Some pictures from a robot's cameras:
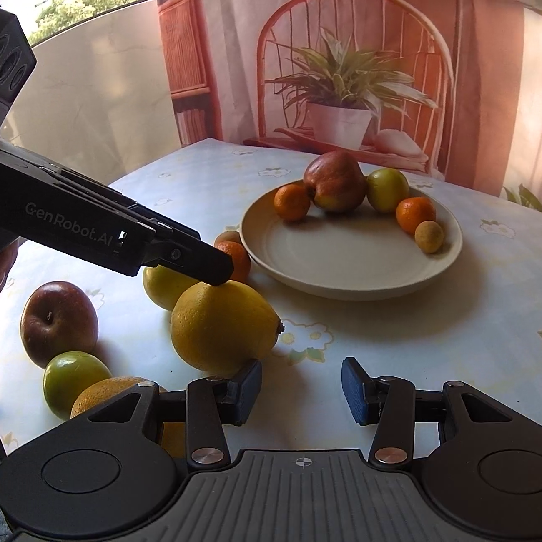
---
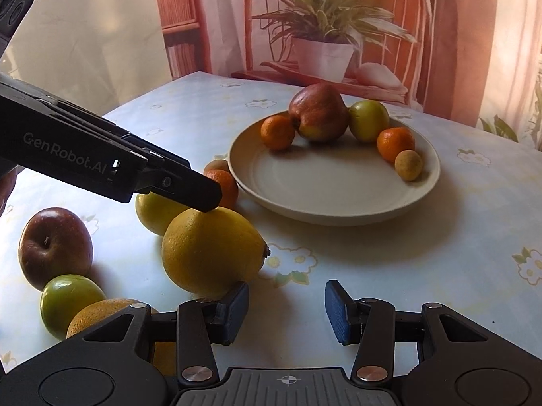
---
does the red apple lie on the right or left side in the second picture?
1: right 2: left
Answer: 2
